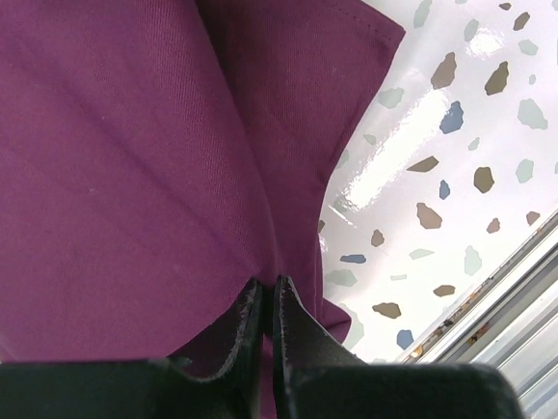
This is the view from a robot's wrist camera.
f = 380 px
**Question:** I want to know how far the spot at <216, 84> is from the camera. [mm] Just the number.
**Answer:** 154

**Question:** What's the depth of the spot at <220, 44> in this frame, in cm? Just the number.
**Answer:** 18.7

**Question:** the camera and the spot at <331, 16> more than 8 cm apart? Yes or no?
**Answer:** Yes

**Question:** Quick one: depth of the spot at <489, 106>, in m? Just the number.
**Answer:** 0.214

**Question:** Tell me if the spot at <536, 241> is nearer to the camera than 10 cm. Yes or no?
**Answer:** No

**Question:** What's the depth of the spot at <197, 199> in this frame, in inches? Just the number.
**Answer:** 6.1

